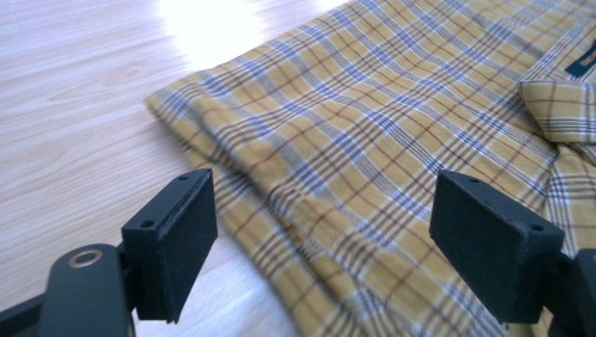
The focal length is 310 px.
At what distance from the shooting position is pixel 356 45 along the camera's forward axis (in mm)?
248

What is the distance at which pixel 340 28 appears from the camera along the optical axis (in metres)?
0.253

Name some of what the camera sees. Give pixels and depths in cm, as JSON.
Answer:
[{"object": "shirt", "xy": [270, 111], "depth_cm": 20.5}]

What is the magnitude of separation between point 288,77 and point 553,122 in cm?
17.6

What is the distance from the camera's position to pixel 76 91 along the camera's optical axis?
23.2 centimetres

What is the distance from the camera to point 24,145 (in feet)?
0.663

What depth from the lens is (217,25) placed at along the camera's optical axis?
0.932 ft

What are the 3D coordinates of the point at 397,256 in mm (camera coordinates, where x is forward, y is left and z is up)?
(151, -49, -44)

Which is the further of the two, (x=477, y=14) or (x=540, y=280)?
(x=477, y=14)

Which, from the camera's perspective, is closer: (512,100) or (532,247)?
(532,247)

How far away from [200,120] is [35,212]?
4.19 inches

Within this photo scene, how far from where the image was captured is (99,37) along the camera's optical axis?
0.276 meters

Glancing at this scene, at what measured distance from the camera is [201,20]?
29.0 centimetres

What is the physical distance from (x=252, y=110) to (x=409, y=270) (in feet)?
0.439

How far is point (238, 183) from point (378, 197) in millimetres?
80

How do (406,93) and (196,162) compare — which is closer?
(196,162)

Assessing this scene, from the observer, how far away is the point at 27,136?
0.207m

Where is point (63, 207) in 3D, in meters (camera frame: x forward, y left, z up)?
(0.175, 0.135, -0.022)
